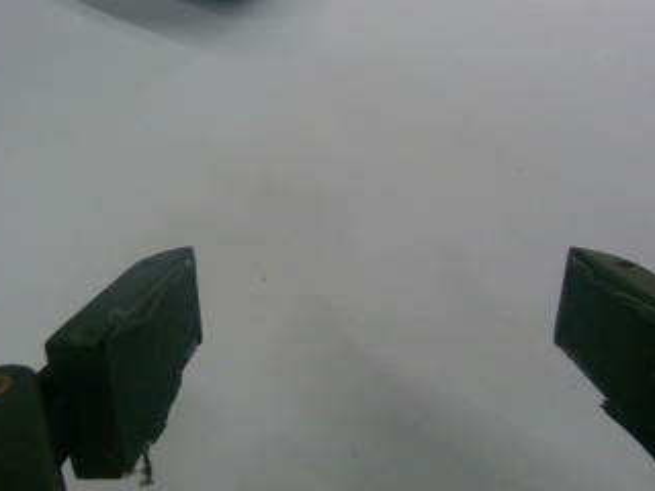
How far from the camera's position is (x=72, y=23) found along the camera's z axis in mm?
215

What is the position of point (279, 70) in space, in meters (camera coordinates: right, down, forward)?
(-0.023, -0.084, 0.213)

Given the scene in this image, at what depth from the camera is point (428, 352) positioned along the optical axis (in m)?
0.14

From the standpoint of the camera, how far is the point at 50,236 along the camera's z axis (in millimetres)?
150

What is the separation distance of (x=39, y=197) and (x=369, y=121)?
0.13 metres

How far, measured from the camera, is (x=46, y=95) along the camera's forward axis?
18.6cm

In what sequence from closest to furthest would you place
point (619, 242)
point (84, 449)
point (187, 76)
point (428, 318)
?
point (84, 449) → point (428, 318) → point (619, 242) → point (187, 76)

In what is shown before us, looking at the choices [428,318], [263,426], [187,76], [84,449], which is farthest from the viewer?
[187,76]

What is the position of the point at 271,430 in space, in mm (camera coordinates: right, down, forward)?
(-16, 52, 126)

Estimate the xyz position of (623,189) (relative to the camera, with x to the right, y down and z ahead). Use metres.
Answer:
(0.136, -0.026, 0.200)

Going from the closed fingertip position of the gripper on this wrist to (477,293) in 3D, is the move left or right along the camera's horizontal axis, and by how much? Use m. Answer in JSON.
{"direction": "right", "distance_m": 0.042}

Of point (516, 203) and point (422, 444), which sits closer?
point (422, 444)

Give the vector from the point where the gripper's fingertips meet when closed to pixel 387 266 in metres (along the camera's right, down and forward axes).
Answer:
(0.010, 0.001, 0.047)

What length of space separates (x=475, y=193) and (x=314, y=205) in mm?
69

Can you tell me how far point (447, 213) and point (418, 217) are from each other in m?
0.01

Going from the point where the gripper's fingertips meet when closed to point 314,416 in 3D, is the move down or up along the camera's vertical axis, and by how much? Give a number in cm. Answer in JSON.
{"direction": "down", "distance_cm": 4.3}

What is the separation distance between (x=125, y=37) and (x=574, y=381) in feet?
0.78

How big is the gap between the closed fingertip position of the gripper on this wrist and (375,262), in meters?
0.05

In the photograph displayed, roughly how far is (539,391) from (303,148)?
0.414 ft

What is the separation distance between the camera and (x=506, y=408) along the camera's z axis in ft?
0.45

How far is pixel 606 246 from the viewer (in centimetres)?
17.9

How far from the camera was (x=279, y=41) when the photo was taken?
22.6cm

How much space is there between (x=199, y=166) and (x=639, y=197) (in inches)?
7.64

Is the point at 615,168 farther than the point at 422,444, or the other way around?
the point at 615,168

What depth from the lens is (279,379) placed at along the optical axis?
134 mm

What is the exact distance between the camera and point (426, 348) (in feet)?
0.47
